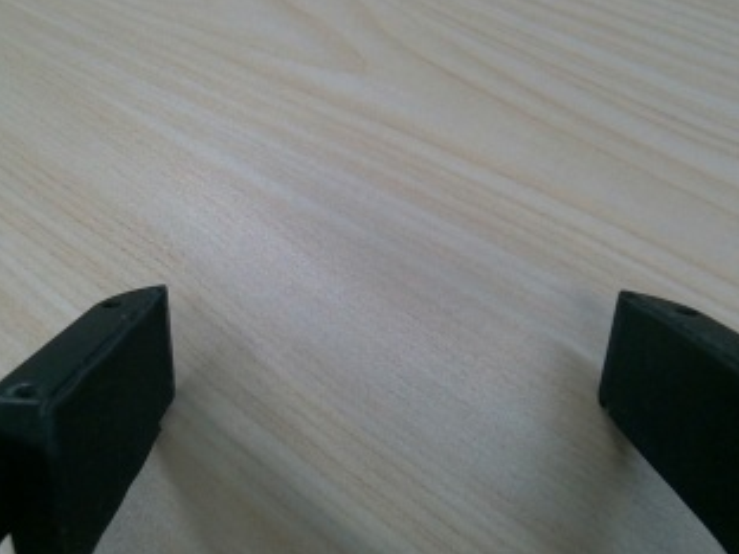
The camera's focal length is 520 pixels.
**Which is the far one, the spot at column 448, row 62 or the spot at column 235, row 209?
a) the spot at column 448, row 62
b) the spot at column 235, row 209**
a) the spot at column 448, row 62

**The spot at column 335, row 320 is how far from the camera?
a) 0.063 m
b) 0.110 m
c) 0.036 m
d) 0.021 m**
b) 0.110 m

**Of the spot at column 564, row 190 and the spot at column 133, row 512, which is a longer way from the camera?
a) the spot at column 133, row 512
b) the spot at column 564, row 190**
b) the spot at column 564, row 190

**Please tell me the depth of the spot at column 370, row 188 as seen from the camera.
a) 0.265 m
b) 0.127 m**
b) 0.127 m

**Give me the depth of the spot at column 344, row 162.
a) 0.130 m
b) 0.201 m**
a) 0.130 m

